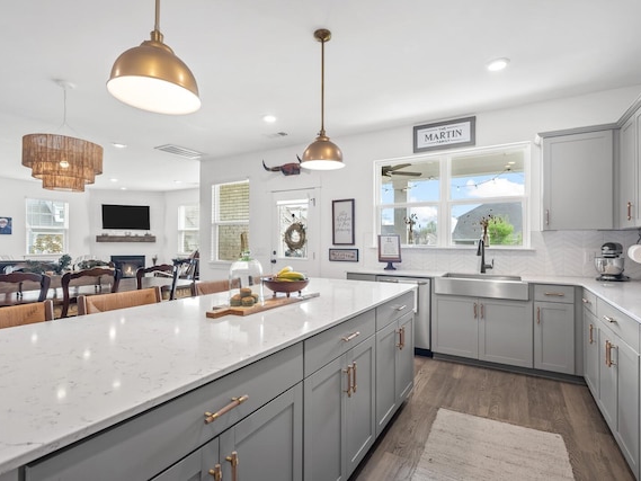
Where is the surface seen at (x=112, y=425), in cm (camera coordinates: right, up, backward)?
(-43, -38, -73)

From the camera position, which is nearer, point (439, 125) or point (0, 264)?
point (439, 125)

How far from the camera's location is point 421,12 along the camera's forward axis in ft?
7.24

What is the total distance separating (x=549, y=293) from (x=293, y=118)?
10.6 feet

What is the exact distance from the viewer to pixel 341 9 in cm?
219

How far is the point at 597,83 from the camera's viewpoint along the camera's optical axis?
10.2 ft

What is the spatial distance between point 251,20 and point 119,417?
2.43m

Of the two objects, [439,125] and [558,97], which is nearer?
[558,97]

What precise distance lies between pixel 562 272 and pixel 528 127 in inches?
60.3

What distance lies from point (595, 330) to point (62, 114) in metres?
5.57

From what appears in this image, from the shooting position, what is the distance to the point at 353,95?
135 inches

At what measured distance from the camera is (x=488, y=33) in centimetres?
239

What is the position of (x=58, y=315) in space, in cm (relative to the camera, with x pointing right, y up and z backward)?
(-225, -65, -304)

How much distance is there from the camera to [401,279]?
379cm

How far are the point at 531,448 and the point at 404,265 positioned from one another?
244cm

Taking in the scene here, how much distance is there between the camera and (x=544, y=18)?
7.29 ft

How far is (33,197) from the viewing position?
8233mm

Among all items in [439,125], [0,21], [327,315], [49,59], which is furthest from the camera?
[439,125]

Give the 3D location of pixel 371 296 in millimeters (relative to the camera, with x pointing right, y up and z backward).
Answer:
(323, -357, -2187)

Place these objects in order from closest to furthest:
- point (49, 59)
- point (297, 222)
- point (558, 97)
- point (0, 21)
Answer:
point (0, 21) < point (49, 59) < point (558, 97) < point (297, 222)

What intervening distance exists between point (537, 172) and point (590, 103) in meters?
0.77

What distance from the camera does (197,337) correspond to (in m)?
1.28

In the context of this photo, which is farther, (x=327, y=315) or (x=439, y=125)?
(x=439, y=125)
